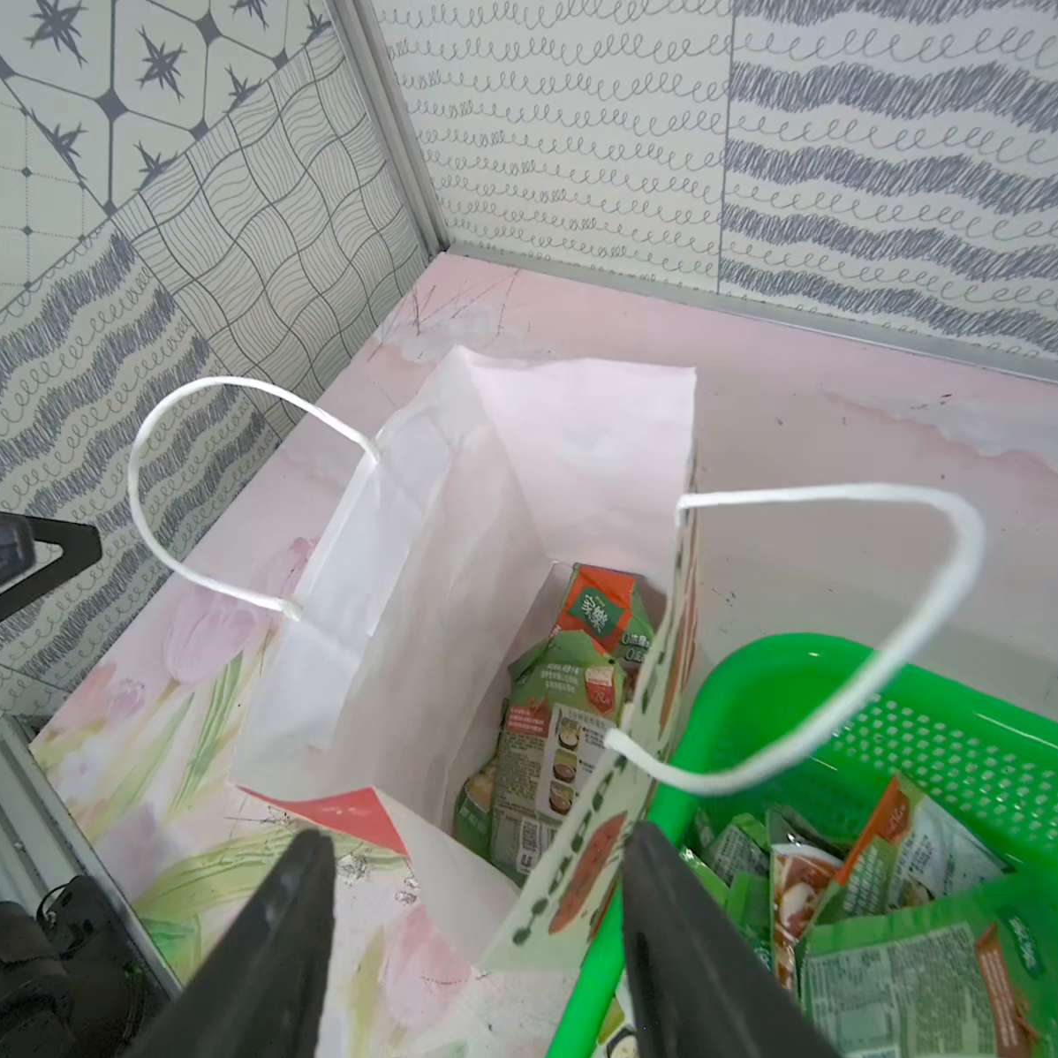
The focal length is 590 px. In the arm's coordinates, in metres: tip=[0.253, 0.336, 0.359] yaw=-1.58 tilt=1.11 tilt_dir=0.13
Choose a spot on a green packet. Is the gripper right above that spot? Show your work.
Green packet: at (951, 977)
Going straight down, the gripper lands at: (623, 952)
Gap right in the image ≈ 0.146 m
Gap up in the image ≈ -0.011 m
Image right, in the arm's axes = (cos(yaw), sin(yaw)) = (cos(-1.58), sin(-1.58)) = (-0.009, -1.000)
Image up, in the arm's axes = (-sin(yaw), cos(yaw)) = (1.000, -0.009)
Move = gap right · image right + gap up · image up = 0.146 · (-0.009, -1.000) + (-0.011) · (1.000, -0.009) = (-0.012, -0.146) m
Goal = tip + move = (0.253, 0.336) + (-0.012, -0.146) = (0.241, 0.190) m
Length of the move = √((-0.012)² + (-0.146)²) = 0.146 m
Lined up (within 0.02 m)? 0.146 ≥ 0.02, so no
